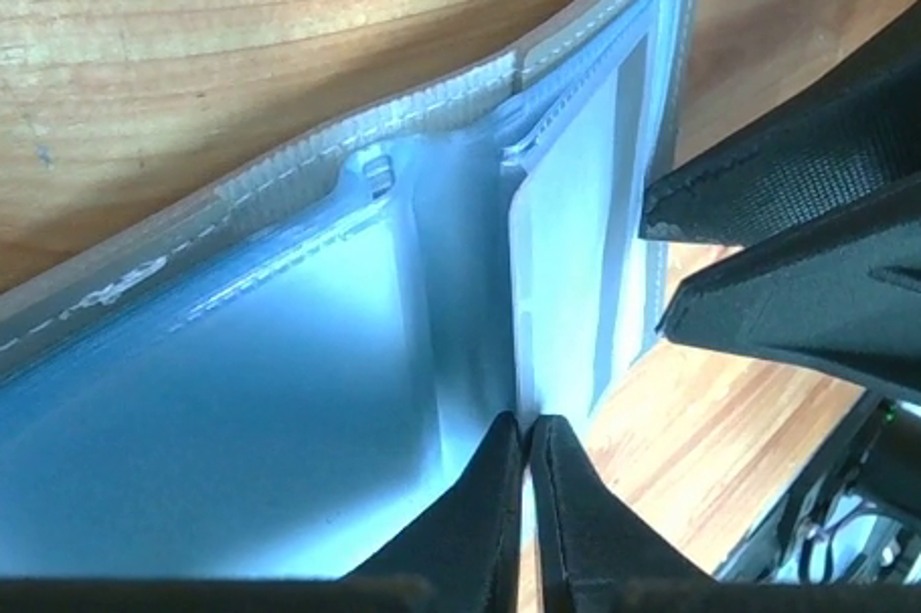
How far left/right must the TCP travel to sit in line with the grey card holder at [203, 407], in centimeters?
3.7 to the left
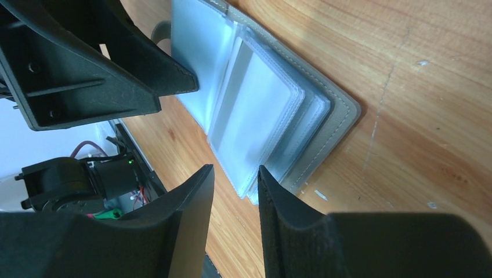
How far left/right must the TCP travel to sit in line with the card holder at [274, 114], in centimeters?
2.2 to the right
